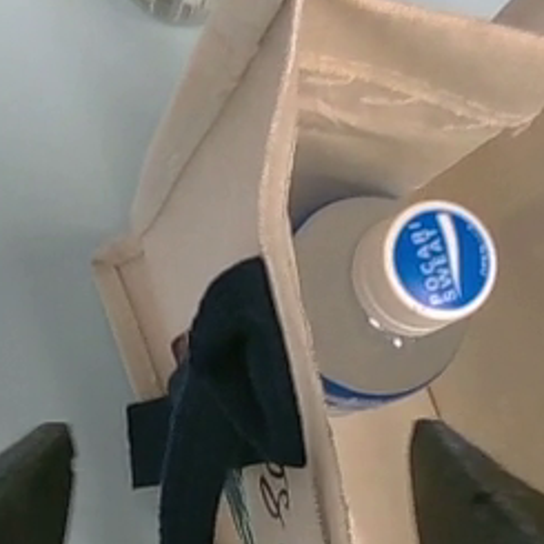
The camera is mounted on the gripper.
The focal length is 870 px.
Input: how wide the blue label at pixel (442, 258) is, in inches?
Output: 1.0 inches
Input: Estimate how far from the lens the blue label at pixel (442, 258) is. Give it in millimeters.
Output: 208 millimeters
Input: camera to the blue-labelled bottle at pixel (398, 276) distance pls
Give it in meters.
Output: 0.205 meters
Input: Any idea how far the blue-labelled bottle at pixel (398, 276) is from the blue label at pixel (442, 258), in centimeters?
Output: 1.2 centimeters
